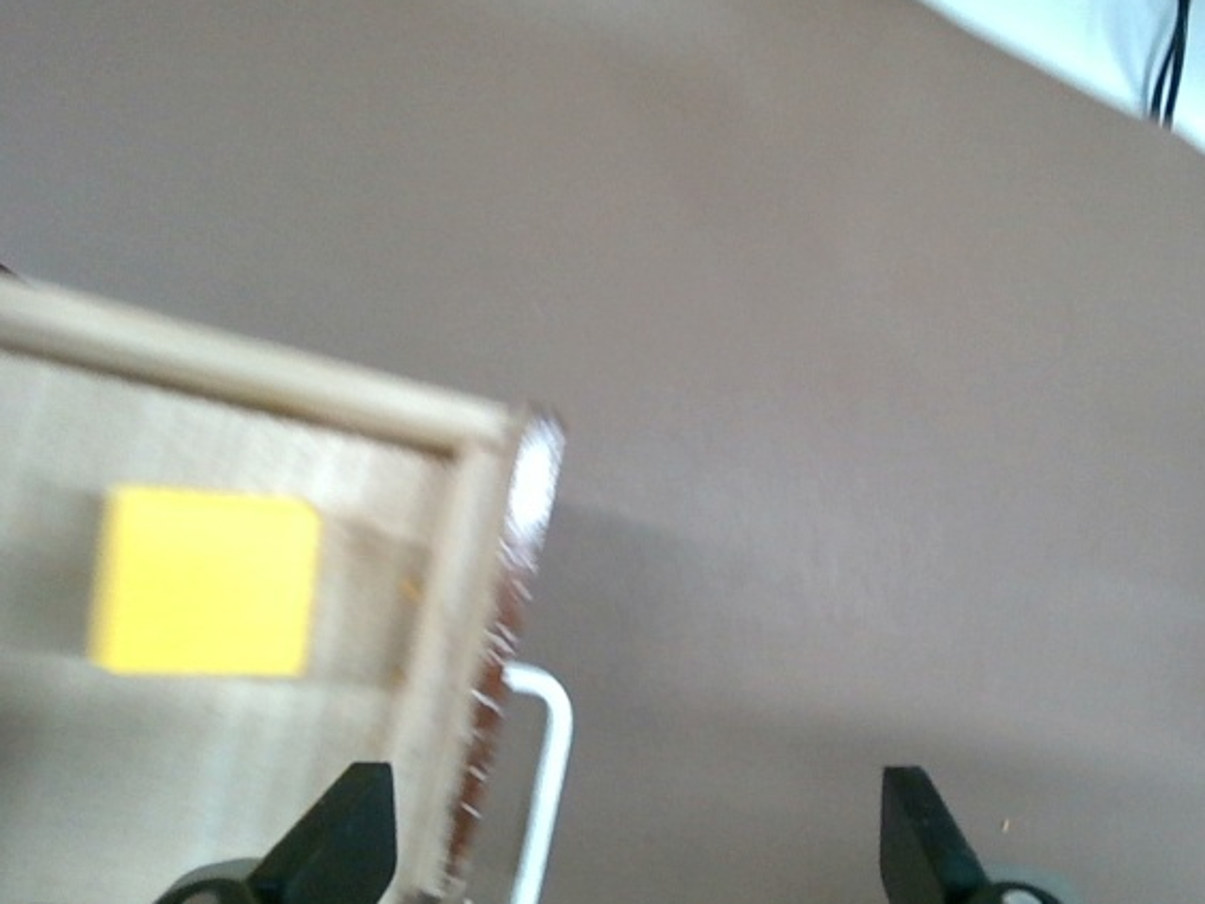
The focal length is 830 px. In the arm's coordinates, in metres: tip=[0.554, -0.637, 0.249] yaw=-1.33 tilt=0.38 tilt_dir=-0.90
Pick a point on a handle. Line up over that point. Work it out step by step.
Handle: at (535, 819)
Going straight down, the gripper lands at: (494, 660)
Error right in the image ≈ 0.019 m
Error up in the image ≈ -0.080 m
Image right, in the arm's axes = (cos(yaw), sin(yaw)) = (cos(-1.33), sin(-1.33)) = (0.238, -0.971)
Image up, in the arm's axes = (-sin(yaw), cos(yaw)) = (0.971, 0.238)
Move = error right × image right + error up × image up = 0.019 × (0.238, -0.971) + (-0.080) × (0.971, 0.238) = (-0.073, -0.037) m
Goal = tip + move = (0.554, -0.637) + (-0.073, -0.037) = (0.481, -0.674) m
Distance to move = √((-0.073)² + (-0.037)²) = 0.082 m
Lined up before moving (within 0.02 m)? 0.082 ≥ 0.02, so no
